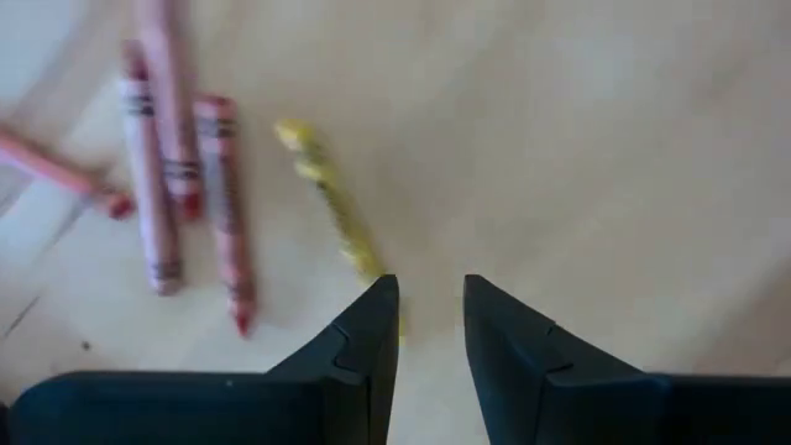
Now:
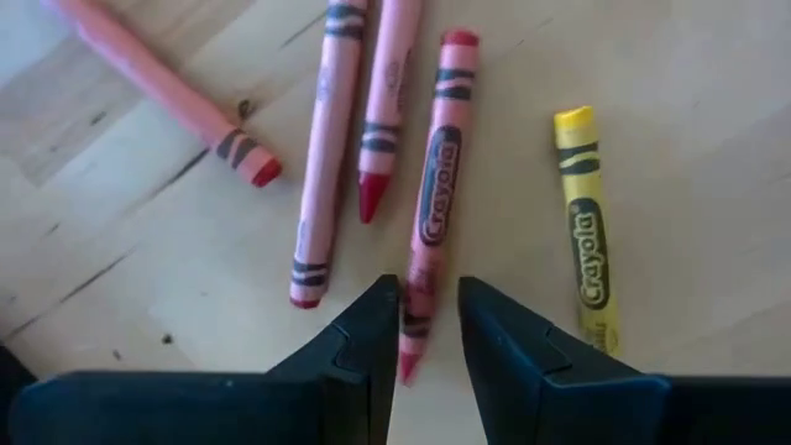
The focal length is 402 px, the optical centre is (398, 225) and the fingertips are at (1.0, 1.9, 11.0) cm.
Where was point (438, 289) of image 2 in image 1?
[249, 264]
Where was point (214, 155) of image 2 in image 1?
[86, 205]
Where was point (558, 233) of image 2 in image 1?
[314, 207]
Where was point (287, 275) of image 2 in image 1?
[147, 274]
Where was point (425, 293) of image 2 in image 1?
[236, 267]
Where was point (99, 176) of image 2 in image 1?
[14, 237]
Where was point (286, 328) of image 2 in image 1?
[158, 315]
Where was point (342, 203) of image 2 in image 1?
[174, 219]
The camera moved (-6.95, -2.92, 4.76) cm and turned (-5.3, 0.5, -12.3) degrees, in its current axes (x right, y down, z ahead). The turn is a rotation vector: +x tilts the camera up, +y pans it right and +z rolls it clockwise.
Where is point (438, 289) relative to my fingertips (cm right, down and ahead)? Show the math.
Match in image 1: (249, 264)
Lens distortion: small
Corrected for the turn = (249, 264) rotated by (5.3, -0.5, 12.3) degrees = (244, 194)
Parallax in x = 244 - 438 = -194 px
Pixels from centre = 244 - 398 = -154 px
Depth = (focal length · move right - pixels from centre · move ahead) / parallax = (402 · (-6.95) - (-154) · 4.76) / (-194) = (-2793.9 - (-733.04)) / (-194) = -2060.86 / (-194) = 10.6 cm
Right of the camera = (x - centre x) · depth / focal length = (438 - 398) · 10.6 / 402 = 1.1 cm
Down from the camera = (y - centre y) · depth / focal length = (289 - 225) · 10.6 / 402 = 1.7 cm
Offset = (right, down, depth) - fingertips = (1.1, 1.7, 10.6) - (1.0, 1.9, 11.0) = (0.1, -0.2, -0.4) cm
Would closing now pinch that exact spot? yes
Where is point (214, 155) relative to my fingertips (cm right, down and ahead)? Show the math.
Match in image 1: (86, 205)
Lens distortion: small
Corrected for the turn = (86, 205) rotated by (5.3, -0.5, 12.3) degrees = (91, 99)
Parallax in x = 91 - 214 = -123 px
Pixels from centre = 91 - 398 = -307 px
Depth = (focal length · move right - pixels from centre · move ahead) / parallax = (402 · (-6.95) - (-307) · 4.76) / (-123) = (-2793.9 - (-1461.32)) / (-123) = -1332.58 / (-123) = 10.8 cm
Right of the camera = (x - centre x) · depth / focal length = (214 - 398) · 10.8 / 402 = -4.9 cm
Down from the camera = (y - centre y) · depth / focal length = (155 - 225) · 10.8 / 402 = -1.9 cm
Offset = (right, down, depth) - fingertips = (-4.9, -1.9, 10.8) - (1.0, 1.9, 11.0) = (-5.9, -3.8, -0.2) cm
Would closing now pinch that exact spot? no
